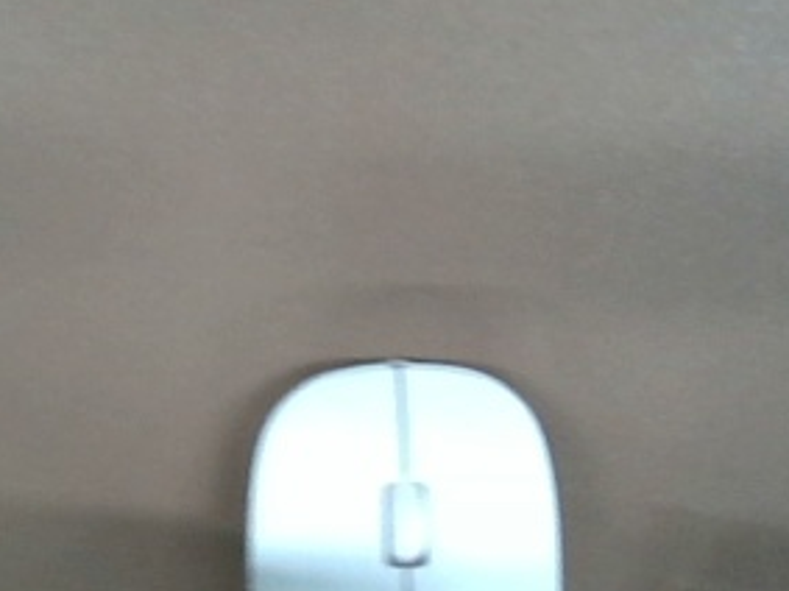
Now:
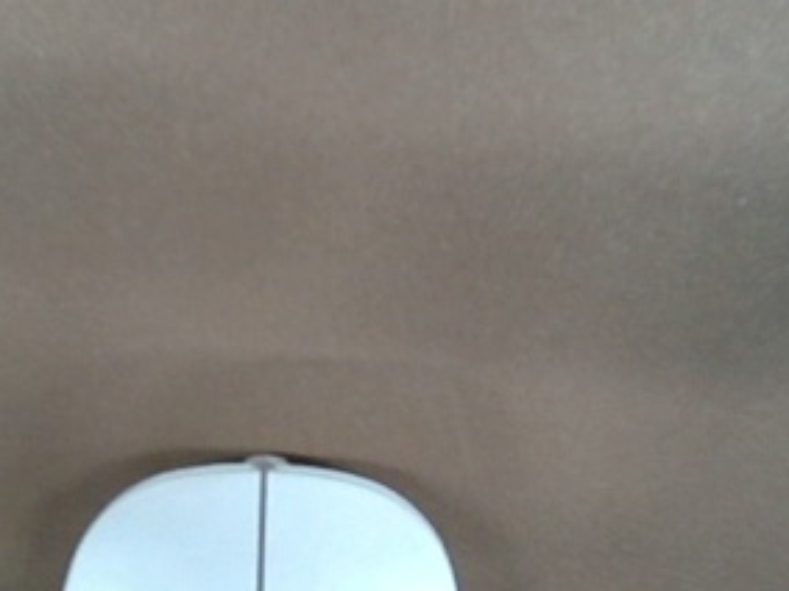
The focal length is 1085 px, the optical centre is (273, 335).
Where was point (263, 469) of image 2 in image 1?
[396, 367]
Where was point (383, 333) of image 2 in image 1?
[478, 264]
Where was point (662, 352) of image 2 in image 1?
[684, 269]
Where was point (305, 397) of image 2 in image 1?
[421, 315]
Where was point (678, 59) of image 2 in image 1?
[688, 53]
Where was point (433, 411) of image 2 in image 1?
[517, 321]
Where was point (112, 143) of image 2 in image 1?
[274, 132]
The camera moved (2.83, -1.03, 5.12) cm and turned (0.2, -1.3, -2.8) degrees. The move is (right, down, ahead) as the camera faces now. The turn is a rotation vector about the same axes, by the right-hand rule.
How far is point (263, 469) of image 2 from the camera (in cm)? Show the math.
Same point in image 1: (396, 367)
Lens distortion: small
Without the rotation = (396, 367) rotated by (-0.2, 1.3, 2.8) degrees = (419, 377)
Shift in x = 419 − 263 = 156 px
Pixels from centre = 419 − 273 = 146 px
Depth = (focal length × move right − pixels from centre × move ahead) ÷ shift = (1085 × 2.83 − 146 × 5.12) ÷ 156 = (3070.55 − 747.52) ÷ 156 = 2323.03 ÷ 156 = 14.9 cm
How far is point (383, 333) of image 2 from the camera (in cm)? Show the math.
Same point in image 1: (478, 264)
Lens distortion: small
Without the rotation = (478, 264) rotated by (-0.2, 1.3, 2.8) degrees = (507, 278)
Shift in x = 507 − 383 = 124 px
Pixels from centre = 507 − 273 = 234 px
Depth = (focal length × move right − pixels from centre × move ahead) ÷ shift = (1085 × 2.83 − 234 × 5.12) ÷ 124 = (3070.55 − 1198.08) ÷ 124 = 1872.47 ÷ 124 = 15.1 cm
